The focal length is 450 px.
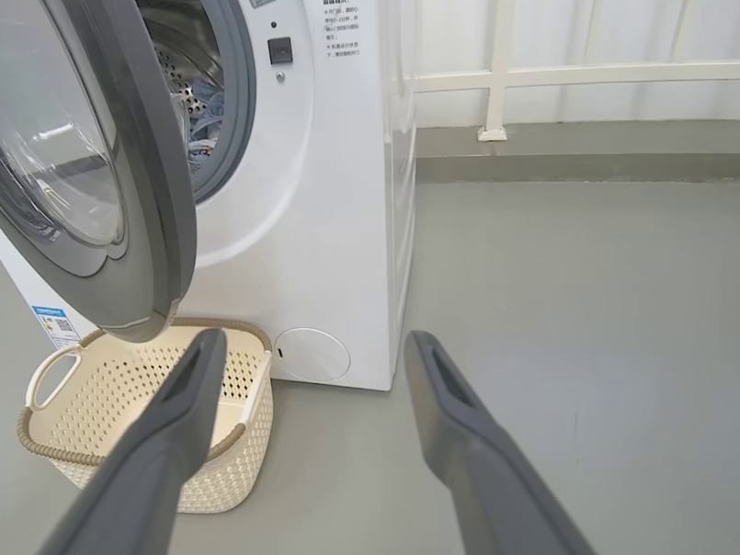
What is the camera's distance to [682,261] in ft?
2.909

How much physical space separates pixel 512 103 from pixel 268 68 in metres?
0.995

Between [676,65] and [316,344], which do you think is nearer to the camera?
[316,344]

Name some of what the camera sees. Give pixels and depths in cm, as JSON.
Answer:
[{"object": "clothes", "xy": [204, 118], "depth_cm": 55.0}]

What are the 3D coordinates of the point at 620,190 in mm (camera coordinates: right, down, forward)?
(580, -203, 1134)

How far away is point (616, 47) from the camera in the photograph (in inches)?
44.00

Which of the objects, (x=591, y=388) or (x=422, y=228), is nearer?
(x=591, y=388)

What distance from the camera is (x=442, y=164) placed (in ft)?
3.840

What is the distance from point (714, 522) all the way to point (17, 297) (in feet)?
4.010

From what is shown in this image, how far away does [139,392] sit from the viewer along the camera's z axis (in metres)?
0.638

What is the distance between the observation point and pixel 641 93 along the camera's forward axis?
1.210 metres

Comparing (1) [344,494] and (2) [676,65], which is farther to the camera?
(2) [676,65]

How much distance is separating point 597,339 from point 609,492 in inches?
10.24

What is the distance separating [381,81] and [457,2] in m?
0.845

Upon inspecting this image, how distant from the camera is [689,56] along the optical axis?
111.9 cm

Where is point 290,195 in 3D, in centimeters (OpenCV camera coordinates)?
(-8.4, -8.8, 47.4)

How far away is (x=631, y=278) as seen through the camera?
85.0 cm

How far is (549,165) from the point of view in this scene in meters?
1.146
